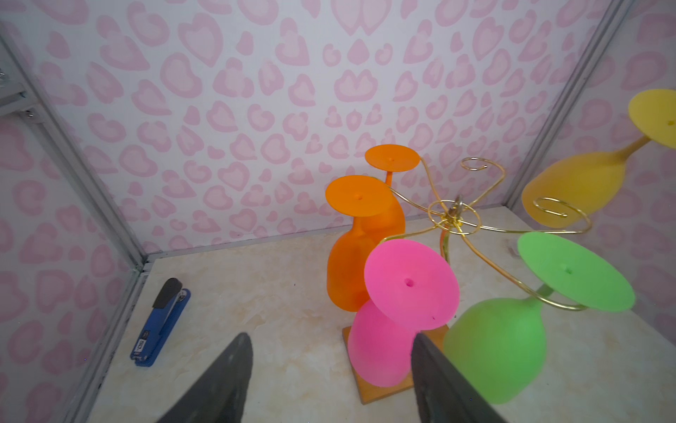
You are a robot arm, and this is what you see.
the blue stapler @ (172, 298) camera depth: 19.6 inches
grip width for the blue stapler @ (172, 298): 2.0 inches
